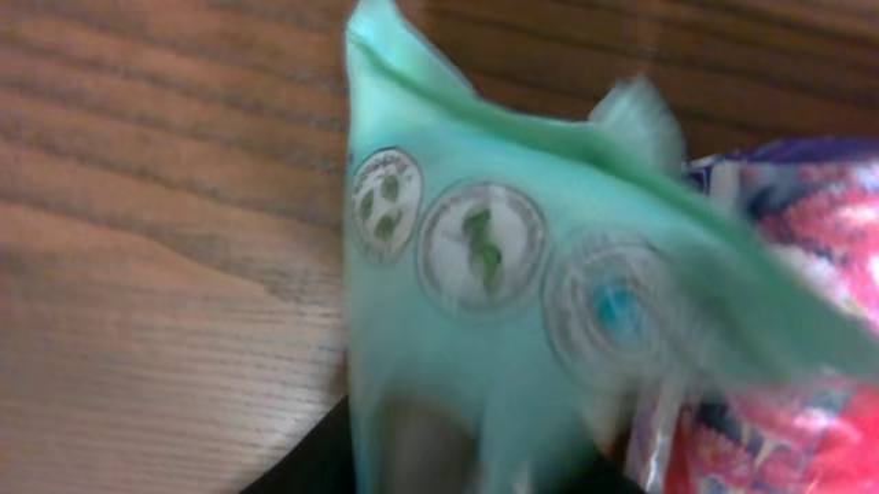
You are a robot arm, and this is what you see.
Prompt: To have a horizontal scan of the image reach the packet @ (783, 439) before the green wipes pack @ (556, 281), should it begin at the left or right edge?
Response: right

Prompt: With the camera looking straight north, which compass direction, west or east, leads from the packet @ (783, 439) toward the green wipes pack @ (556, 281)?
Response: west

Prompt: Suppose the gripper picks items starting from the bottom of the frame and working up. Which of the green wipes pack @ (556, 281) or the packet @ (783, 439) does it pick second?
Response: the green wipes pack

